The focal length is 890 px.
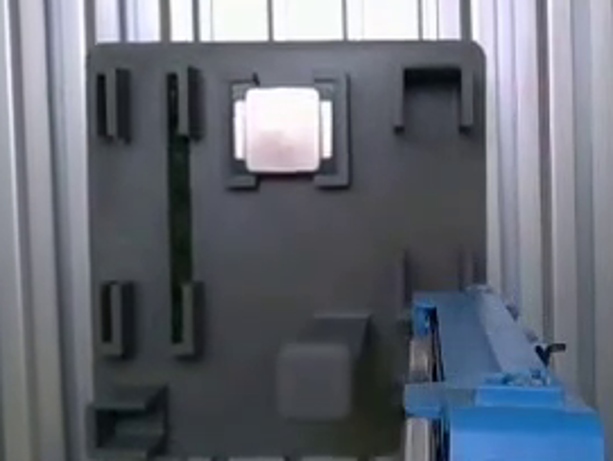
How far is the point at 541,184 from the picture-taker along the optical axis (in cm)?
45.6

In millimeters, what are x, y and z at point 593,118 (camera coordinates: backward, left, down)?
(-451, -151, -59)

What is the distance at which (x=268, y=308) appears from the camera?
1.533 feet

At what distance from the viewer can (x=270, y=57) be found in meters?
0.461

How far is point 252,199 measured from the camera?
0.465 m

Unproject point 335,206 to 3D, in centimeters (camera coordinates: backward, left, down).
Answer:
(-46.0, -1.6, -1.2)

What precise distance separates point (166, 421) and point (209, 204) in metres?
0.116

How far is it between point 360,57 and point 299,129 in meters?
0.050

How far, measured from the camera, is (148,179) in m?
0.471

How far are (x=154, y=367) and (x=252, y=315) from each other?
2.28 inches

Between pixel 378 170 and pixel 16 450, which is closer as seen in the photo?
pixel 378 170

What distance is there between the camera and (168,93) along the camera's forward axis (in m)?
0.445

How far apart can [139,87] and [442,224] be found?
0.564ft

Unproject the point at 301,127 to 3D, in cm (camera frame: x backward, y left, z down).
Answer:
(-44.8, 0.1, -5.1)

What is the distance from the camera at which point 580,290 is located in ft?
1.492

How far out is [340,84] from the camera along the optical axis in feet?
1.475

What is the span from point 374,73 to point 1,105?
0.198 metres

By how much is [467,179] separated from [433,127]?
0.105 ft

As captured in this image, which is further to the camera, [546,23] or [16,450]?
[16,450]

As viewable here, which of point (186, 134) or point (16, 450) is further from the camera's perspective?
point (16, 450)

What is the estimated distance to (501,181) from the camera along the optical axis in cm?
45.8
